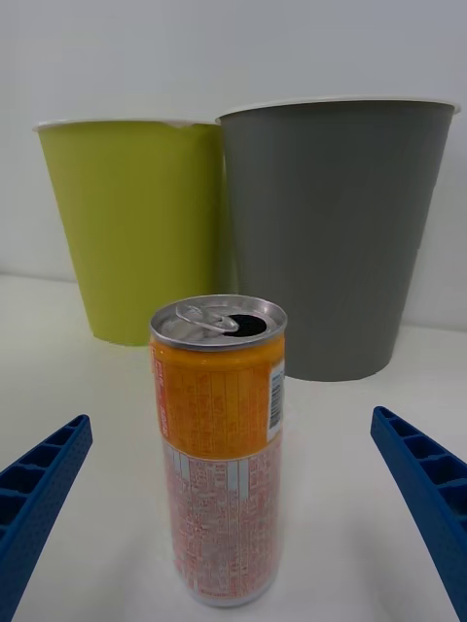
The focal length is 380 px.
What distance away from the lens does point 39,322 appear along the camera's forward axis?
1.638 ft

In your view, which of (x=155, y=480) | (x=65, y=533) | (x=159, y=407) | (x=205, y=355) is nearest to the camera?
(x=205, y=355)

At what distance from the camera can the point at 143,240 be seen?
37.4cm

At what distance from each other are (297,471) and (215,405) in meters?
0.153

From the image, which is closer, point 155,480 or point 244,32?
point 155,480

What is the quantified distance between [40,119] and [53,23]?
122mm

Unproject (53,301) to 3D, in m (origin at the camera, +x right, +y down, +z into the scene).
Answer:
(-0.264, -0.018, 0.574)

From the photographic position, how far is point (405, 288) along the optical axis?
0.342 m

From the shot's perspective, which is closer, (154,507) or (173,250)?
(154,507)

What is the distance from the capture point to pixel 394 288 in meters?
0.328

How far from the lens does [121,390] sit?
344mm

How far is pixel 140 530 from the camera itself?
0.689 ft

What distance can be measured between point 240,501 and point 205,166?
0.319 metres

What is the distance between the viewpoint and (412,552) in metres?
0.196

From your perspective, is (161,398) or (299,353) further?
(299,353)

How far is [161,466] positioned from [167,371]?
15.5cm

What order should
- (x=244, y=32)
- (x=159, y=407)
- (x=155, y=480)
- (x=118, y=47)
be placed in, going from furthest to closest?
(x=118, y=47), (x=244, y=32), (x=155, y=480), (x=159, y=407)

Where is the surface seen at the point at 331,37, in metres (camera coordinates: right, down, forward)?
(0.109, -0.296, 0.404)

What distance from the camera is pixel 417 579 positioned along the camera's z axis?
183 mm

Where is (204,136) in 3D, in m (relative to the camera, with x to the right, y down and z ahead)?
(-0.023, -0.168, 0.361)

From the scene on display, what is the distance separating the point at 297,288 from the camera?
32.6cm

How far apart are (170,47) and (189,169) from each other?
222 millimetres

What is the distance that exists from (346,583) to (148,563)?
0.098 metres
